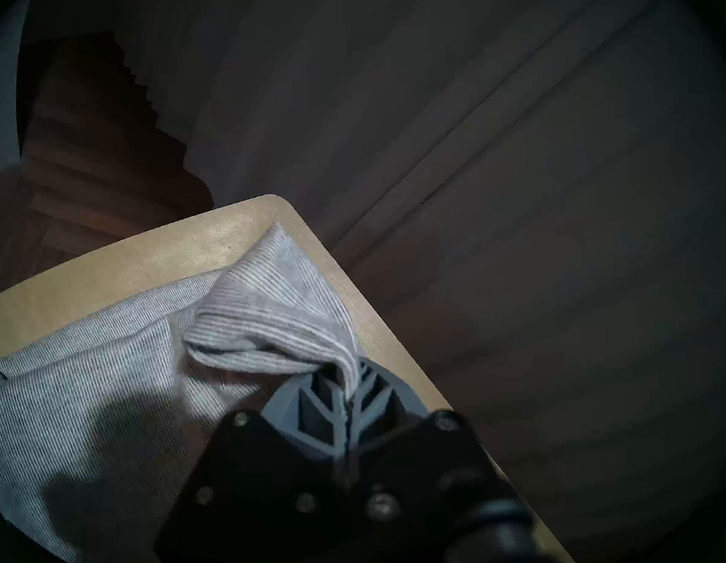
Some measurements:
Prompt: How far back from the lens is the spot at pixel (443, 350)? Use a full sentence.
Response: The spot at pixel (443, 350) is at a depth of 91.1 cm.

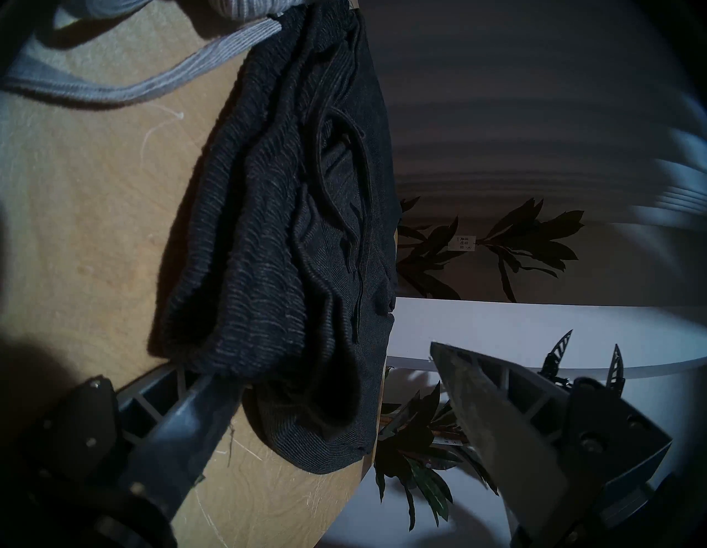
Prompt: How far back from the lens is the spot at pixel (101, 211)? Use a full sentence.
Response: The spot at pixel (101, 211) is at a depth of 6.1 cm.

